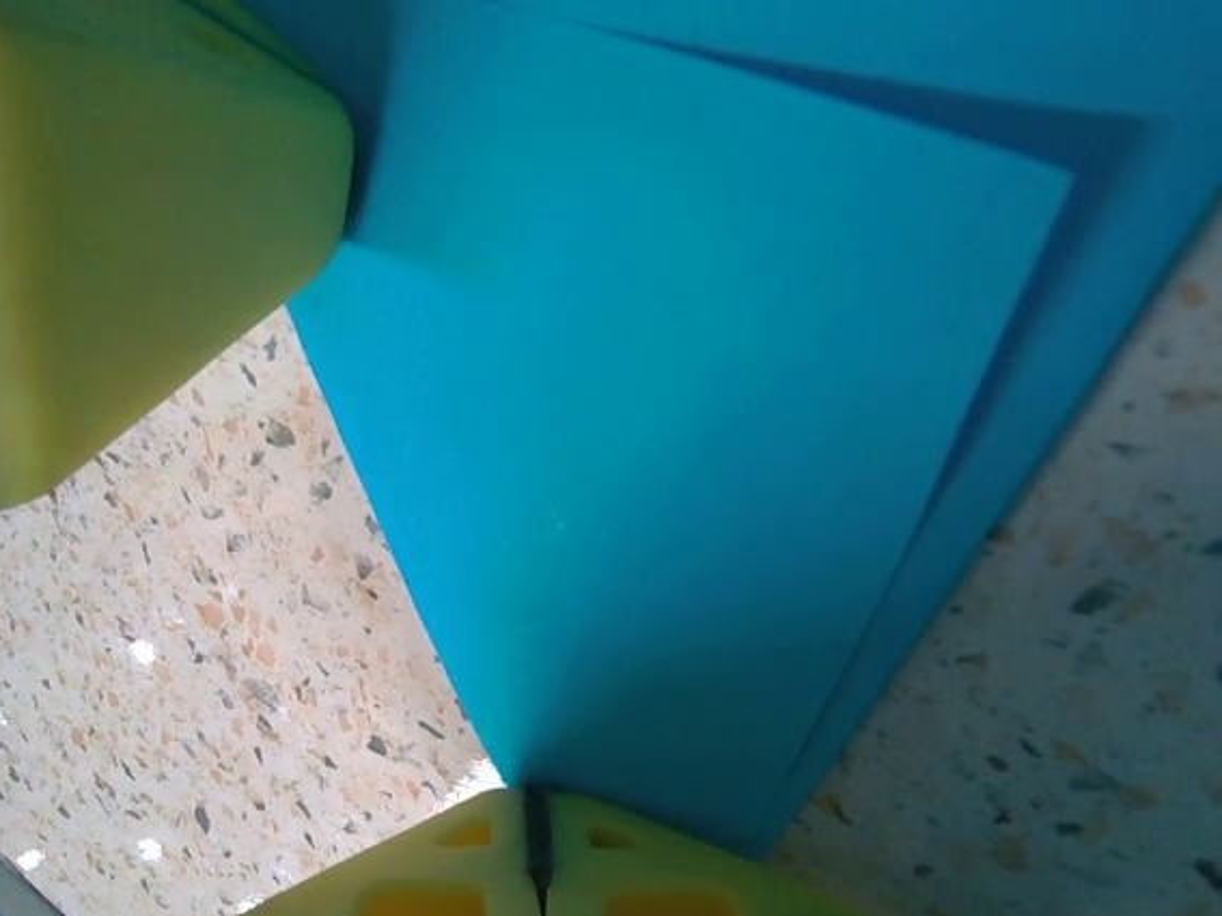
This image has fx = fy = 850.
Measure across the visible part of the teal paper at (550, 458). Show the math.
Real span ≈ 6.6 cm
Opposite edges: (472, 718), (673, 54)
Span in pixels = √((673 - 472)² + (718 - 54)²) = 694 px
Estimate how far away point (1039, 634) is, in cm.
6.1
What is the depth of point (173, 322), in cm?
6.2
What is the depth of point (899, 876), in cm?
7.3
